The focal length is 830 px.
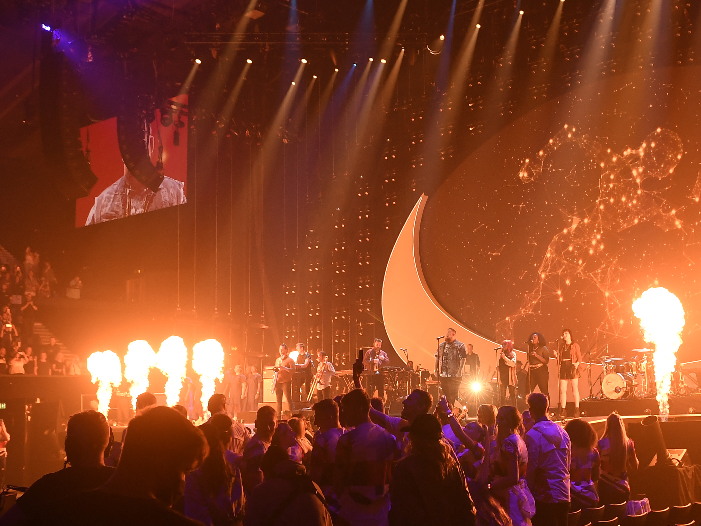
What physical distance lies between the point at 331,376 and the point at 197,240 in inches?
280

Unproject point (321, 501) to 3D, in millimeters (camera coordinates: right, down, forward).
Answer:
(-169, 1406, 4892)

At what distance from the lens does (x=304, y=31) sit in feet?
62.8

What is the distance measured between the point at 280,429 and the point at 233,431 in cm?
303

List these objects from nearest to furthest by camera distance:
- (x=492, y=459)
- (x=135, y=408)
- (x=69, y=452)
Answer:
(x=69, y=452) → (x=492, y=459) → (x=135, y=408)

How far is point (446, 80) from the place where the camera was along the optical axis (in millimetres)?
20289

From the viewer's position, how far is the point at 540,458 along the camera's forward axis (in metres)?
6.45

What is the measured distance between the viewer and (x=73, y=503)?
7.31ft

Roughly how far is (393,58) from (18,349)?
37.3 ft

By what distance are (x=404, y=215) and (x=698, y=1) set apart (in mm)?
8227

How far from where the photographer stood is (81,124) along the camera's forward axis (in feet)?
58.4

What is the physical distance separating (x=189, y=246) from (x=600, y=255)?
1197 cm

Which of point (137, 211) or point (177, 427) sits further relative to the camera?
point (137, 211)

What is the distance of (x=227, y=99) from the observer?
22.3m

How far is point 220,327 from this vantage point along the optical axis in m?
23.2

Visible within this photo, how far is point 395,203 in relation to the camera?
21.0m

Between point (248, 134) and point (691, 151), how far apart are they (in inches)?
459

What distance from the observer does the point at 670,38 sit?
16699 mm

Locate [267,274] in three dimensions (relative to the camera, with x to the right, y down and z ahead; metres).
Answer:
(-2.20, 0.34, 23.19)

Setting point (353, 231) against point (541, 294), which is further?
point (353, 231)

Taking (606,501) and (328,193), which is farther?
(328,193)

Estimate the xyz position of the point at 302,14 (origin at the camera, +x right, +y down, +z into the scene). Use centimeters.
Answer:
(-101, -546, 1911)

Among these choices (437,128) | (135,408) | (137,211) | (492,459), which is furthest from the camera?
(137,211)
